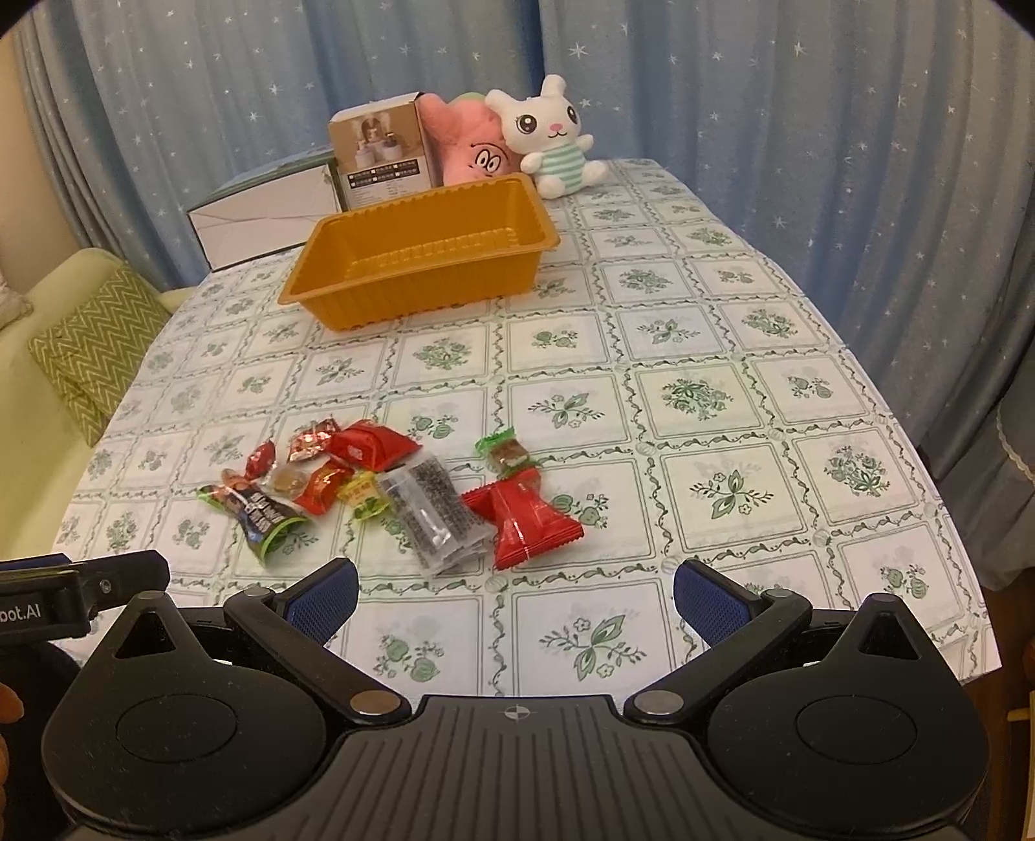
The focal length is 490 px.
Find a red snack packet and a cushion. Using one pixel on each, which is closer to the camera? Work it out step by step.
Red snack packet: at (368, 445), depth ≈ 32.4 cm
Cushion: at (105, 366), depth ≈ 92.9 cm
Depths: 32.4 < 92.9
Closer: red snack packet
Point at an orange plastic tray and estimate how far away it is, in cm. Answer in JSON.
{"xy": [501, 229], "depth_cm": 56.3}
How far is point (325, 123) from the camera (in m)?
0.819
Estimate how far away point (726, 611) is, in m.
0.097
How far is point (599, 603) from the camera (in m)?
0.255
